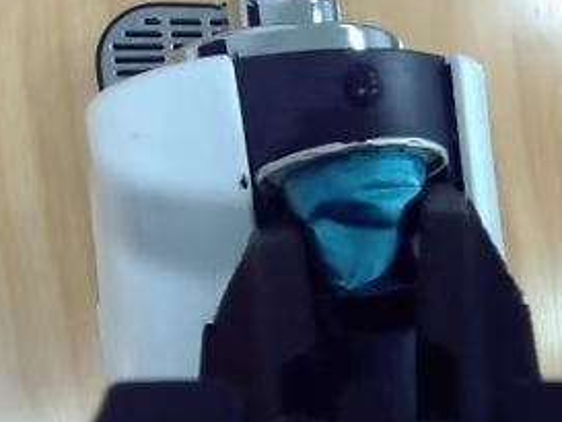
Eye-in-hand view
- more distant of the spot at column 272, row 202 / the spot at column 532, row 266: spot at column 532, row 266
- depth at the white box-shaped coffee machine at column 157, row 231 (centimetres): 12.7
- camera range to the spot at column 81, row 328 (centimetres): 31.5
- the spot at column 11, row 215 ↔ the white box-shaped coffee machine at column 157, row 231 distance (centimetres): 20.8
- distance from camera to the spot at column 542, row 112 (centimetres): 39.9
